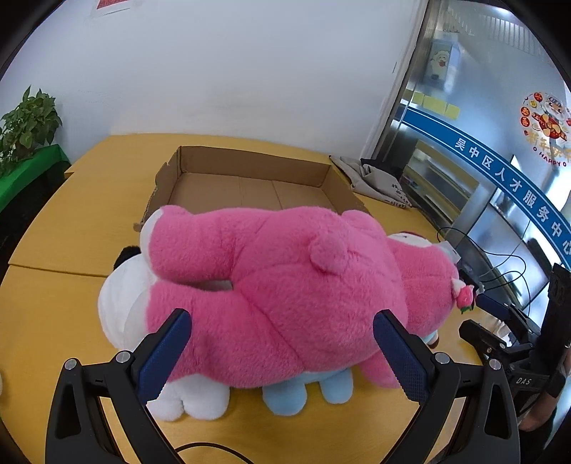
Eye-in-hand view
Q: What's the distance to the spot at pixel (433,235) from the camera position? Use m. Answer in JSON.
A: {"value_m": 0.734}
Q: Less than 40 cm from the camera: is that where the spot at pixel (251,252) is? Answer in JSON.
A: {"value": true}
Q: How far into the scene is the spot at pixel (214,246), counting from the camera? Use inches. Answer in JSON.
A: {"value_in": 6.7}
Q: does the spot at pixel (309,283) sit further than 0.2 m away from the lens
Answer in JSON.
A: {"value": false}
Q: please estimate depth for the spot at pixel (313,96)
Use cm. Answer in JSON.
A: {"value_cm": 82.4}
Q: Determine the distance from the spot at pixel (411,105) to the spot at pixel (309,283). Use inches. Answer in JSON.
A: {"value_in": 49.4}
